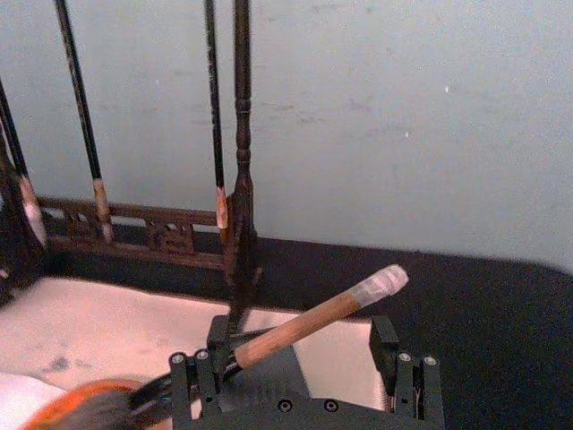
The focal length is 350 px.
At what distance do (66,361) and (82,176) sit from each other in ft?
1.034

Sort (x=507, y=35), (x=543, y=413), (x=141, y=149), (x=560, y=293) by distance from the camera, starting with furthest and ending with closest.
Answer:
(x=141, y=149) → (x=560, y=293) → (x=507, y=35) → (x=543, y=413)

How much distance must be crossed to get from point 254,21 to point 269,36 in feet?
0.075

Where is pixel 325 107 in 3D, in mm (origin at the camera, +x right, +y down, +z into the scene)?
(49, -129, 423)

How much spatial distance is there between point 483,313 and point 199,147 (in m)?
0.391

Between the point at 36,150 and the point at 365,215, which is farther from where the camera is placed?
the point at 36,150

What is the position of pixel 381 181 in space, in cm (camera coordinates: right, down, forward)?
(12.4, -4.3, 44.8)

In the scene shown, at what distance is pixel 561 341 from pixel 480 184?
0.186 metres

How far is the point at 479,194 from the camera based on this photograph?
1.419ft

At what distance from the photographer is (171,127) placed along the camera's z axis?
47.0 centimetres

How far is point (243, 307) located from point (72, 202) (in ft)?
0.653

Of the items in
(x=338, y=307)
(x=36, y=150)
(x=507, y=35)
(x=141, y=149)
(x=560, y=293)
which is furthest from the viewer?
(x=36, y=150)

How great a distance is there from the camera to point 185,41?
42.1 centimetres

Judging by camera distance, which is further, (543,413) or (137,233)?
(137,233)

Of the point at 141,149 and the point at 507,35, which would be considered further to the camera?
the point at 141,149

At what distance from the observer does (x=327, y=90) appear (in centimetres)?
41.4

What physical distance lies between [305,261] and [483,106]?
272mm

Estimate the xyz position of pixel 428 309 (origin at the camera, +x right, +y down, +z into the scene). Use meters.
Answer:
(0.150, 0.098, 0.365)

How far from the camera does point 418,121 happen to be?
1.346 feet

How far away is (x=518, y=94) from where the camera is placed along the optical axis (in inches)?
14.95

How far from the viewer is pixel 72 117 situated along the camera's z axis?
1.615 ft

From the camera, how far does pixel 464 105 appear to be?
1.294ft

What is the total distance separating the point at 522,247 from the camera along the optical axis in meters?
0.451
